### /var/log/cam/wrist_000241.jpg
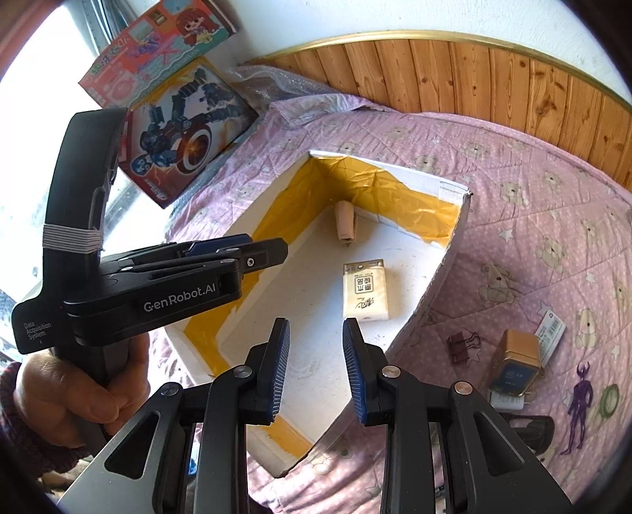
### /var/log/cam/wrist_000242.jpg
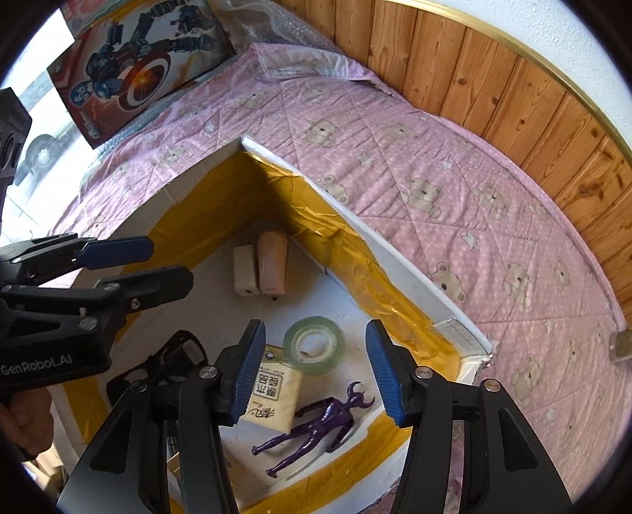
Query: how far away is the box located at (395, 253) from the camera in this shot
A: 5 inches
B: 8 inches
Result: A
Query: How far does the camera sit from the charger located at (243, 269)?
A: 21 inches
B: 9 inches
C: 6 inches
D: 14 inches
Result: B
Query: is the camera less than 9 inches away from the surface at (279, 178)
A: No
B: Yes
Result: B
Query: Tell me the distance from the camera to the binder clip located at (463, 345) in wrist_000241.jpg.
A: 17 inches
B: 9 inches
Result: B
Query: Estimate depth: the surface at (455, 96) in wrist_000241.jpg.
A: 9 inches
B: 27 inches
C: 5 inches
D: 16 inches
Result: D
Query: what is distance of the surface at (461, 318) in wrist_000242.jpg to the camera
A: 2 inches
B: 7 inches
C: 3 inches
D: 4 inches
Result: D
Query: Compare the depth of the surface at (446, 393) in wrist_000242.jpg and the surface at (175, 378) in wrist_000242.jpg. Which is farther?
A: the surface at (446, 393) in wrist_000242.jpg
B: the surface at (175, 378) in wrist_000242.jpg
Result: B
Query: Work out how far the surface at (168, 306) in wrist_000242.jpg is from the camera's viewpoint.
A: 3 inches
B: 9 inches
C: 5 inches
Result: B
